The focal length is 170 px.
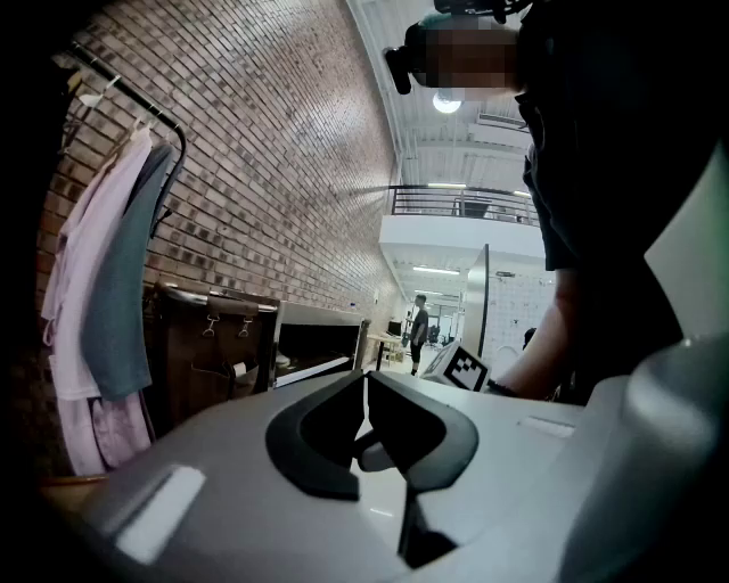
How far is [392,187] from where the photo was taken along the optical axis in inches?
141.14

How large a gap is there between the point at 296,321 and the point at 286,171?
1037mm

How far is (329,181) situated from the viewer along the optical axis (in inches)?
58.69

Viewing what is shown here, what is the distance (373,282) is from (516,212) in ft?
11.567

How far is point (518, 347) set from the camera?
1.614 metres

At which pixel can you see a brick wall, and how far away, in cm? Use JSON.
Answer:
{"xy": [263, 172], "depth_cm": 82.4}

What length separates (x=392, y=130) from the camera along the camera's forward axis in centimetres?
336.7

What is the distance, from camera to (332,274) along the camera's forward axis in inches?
70.72

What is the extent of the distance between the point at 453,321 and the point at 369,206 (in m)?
4.409

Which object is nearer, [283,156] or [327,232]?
[283,156]

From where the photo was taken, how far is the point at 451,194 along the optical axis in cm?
329.0

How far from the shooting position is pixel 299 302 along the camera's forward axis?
1.333 metres

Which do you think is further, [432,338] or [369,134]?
[432,338]

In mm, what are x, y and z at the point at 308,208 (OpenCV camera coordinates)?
(-446, -644, 1275)

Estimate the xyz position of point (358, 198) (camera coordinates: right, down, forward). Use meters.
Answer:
(-0.074, -1.213, 2.151)

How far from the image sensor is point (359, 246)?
94.66 inches

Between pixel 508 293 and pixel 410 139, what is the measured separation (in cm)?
453.3

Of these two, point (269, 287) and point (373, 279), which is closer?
point (269, 287)
